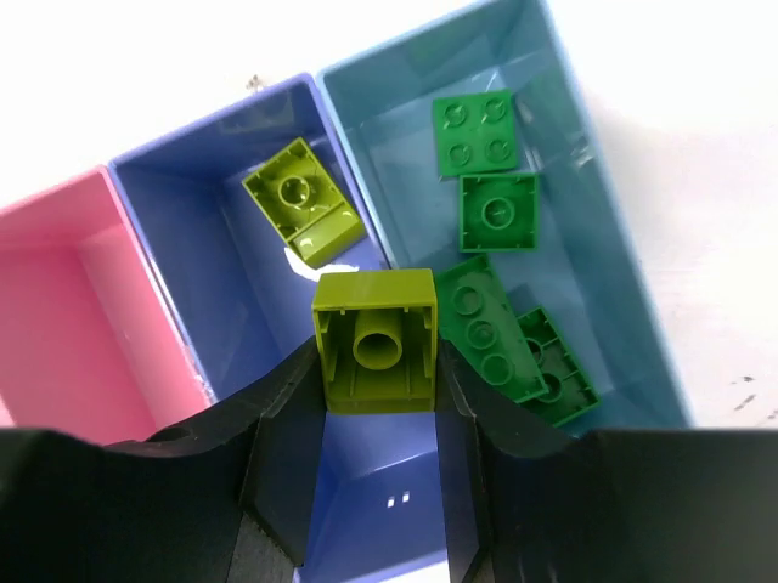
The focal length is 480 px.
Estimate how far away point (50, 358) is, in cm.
19.2
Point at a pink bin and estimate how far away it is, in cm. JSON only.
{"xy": [95, 367], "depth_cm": 21.3}
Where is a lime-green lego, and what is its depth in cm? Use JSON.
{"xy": [373, 316], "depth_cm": 12.9}
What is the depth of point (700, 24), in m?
0.205
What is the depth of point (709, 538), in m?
0.029
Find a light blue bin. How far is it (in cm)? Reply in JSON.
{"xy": [492, 45], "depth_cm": 17.7}
